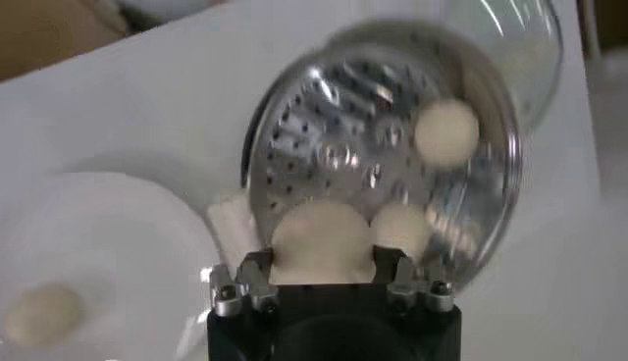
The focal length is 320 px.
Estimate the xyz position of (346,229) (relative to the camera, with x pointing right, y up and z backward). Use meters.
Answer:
(0.023, -0.032, -0.239)

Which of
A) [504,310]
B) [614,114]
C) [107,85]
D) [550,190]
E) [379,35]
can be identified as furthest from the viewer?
[614,114]

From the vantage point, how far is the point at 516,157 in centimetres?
35.0

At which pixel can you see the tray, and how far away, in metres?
[334,147], 0.364 metres

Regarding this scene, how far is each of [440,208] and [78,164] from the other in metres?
0.48

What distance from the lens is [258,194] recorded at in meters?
0.35

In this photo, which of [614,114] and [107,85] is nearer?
[107,85]

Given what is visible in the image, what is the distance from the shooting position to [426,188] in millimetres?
391

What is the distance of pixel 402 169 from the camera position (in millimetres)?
383

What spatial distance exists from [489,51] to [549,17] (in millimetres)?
132

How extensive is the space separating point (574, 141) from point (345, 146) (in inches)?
22.88

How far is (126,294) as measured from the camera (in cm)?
47.4

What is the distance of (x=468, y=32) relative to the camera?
54.6cm

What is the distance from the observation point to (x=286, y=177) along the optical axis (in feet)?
1.17

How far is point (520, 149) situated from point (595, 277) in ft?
1.09

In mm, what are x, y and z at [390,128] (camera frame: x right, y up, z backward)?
(86, 68, -376)

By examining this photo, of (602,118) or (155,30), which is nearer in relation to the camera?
(155,30)

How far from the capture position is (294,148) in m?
0.35
